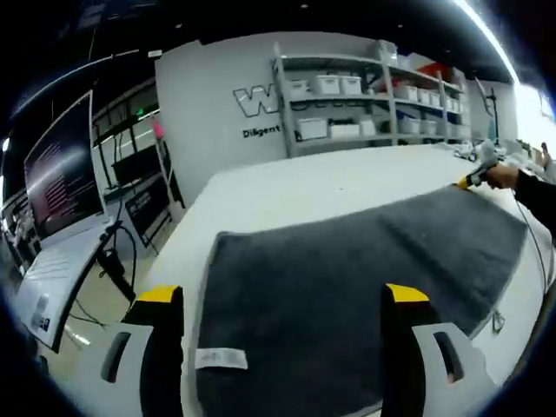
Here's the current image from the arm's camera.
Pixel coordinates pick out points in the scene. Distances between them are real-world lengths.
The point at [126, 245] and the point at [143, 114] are 94.8 inches apart.
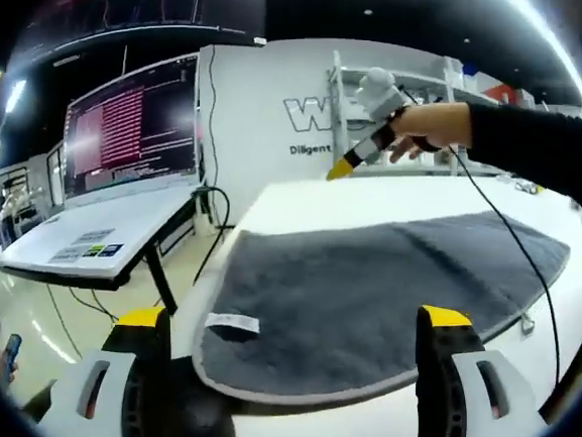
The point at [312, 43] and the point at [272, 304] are 126.7 inches apart.
